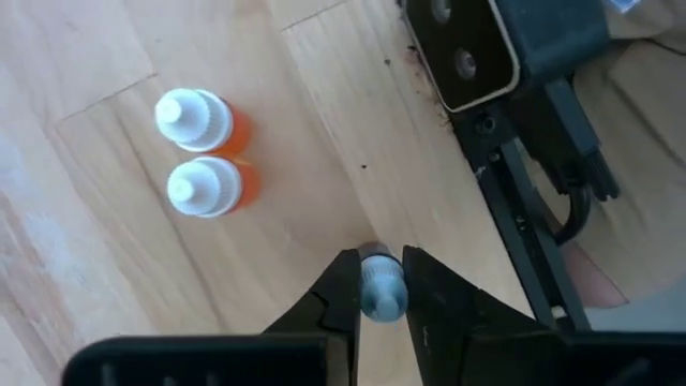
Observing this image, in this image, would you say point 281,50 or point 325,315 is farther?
point 281,50

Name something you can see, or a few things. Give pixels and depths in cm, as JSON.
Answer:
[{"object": "dark bottle", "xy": [379, 290], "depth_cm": 9.2}]

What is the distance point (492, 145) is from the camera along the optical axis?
0.439 ft

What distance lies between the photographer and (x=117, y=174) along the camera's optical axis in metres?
0.128

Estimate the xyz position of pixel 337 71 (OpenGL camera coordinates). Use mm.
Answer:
(-3, 47, -129)

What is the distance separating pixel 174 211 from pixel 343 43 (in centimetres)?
8.9

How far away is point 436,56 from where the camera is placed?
0.366ft

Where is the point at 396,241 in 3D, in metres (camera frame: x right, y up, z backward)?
(0.020, -0.017, -0.136)

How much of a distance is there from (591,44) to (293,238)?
0.108 m

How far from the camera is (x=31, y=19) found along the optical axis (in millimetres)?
122

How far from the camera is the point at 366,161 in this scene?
0.435 feet

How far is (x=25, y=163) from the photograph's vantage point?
126 mm

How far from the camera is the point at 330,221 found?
13.4 cm

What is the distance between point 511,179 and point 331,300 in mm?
100

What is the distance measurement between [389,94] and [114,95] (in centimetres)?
10.1

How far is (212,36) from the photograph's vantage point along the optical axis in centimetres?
12.5
